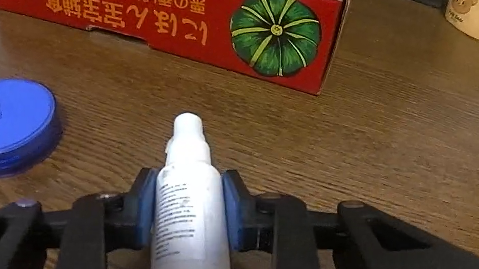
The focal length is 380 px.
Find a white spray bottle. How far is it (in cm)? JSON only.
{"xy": [189, 246], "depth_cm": 10.1}
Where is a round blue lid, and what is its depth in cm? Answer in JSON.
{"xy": [5, 126], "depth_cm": 18.3}
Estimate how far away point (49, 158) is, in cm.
19.2
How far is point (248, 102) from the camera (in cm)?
24.2
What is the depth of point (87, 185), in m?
0.179
